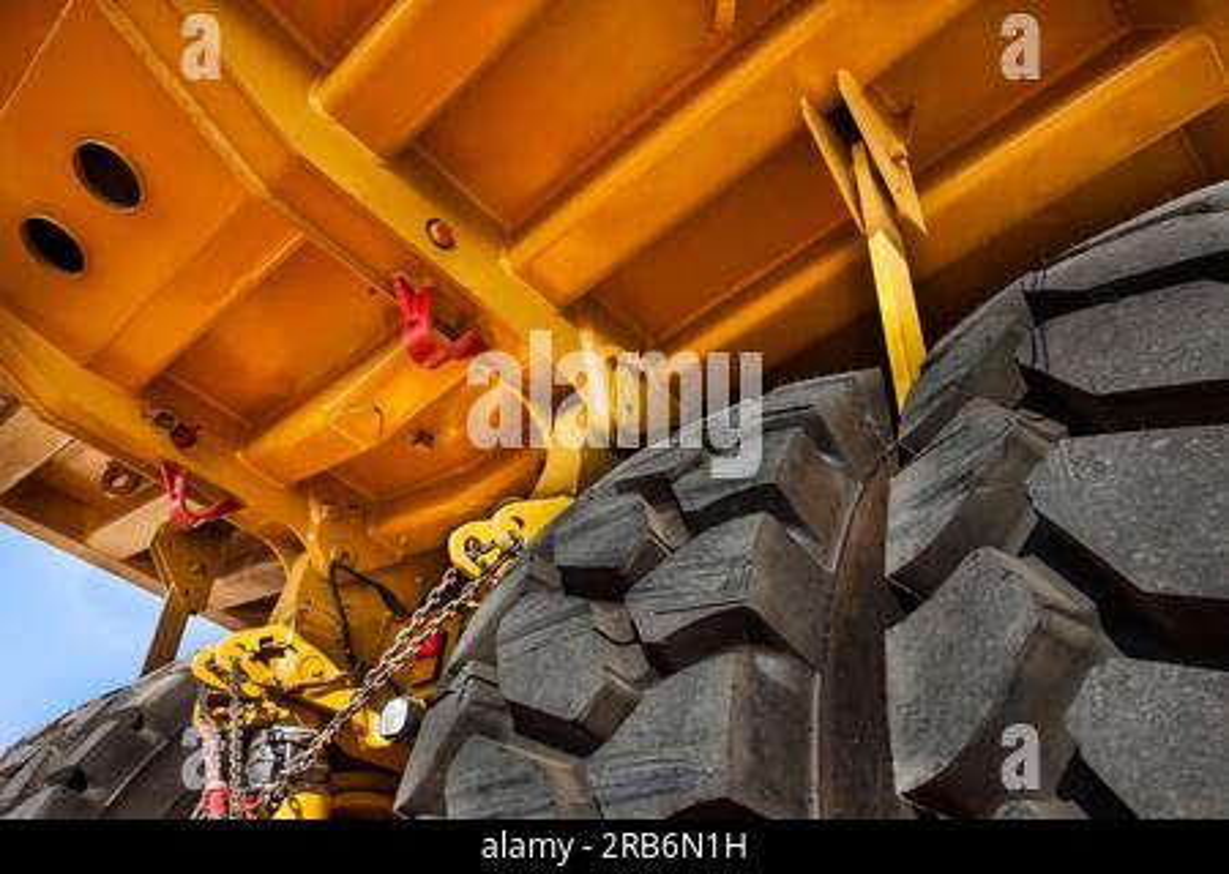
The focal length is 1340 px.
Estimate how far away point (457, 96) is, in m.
3.770
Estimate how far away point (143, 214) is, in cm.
408.3
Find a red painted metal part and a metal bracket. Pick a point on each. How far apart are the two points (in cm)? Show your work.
Red painted metal part: at (427, 331), depth ≈ 390.2 cm
Metal bracket: at (878, 214), depth ≈ 347.6 cm
Offset in the image plane ≈ 125.7 cm
Depth offset = 390.2 - 347.6 = 42.6 cm
Distance = sqrt(offset in the image plane^2 + depth offset^2) = sqrt(125.7^2 + 42.6^2) = 132.7 cm
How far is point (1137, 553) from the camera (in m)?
2.233
